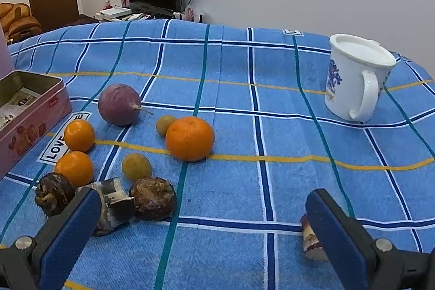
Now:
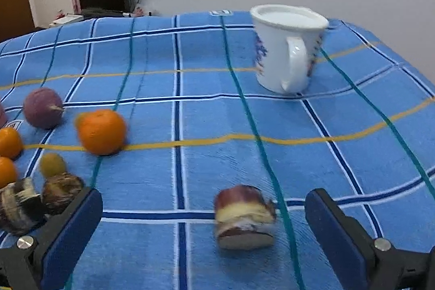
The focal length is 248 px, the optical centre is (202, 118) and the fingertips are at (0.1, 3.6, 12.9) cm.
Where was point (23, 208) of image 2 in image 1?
[112, 210]
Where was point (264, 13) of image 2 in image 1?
[340, 42]
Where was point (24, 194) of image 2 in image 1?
[115, 196]
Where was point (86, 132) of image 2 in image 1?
[176, 137]
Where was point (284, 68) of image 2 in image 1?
[356, 98]
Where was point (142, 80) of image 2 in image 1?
[218, 89]
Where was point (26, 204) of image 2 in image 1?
[116, 206]
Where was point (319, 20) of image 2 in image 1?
[388, 57]
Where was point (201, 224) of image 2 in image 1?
[287, 236]
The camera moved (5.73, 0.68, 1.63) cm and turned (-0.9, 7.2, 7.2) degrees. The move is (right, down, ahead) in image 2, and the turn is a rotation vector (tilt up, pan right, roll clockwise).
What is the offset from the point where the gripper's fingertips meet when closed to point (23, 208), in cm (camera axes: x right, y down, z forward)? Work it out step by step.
Match in image 1: (112, 210)
Lens distortion: too large to triangulate
Depth by eye ≈ 14.2 cm
Right of the camera ≈ -13.5 cm
Down from the camera ≈ 6.8 cm
Offset = (right, down, depth) − fingertips = (-13.5, 6.8, 14.2) − (0.1, 3.6, 12.9) = (-13.6, 3.2, 1.3) cm
Between the fingers? no
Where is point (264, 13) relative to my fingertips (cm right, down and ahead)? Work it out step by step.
Match in image 1: (340, 42)
Lens distortion: too large to triangulate
Depth by eye ≈ 28.7 cm
Right of the camera ≈ 7.8 cm
Down from the camera ≈ -13.3 cm
Offset = (right, down, depth) − fingertips = (7.8, -13.3, 28.7) − (0.1, 3.6, 12.9) = (7.7, -16.9, 15.8) cm
Between the fingers? no
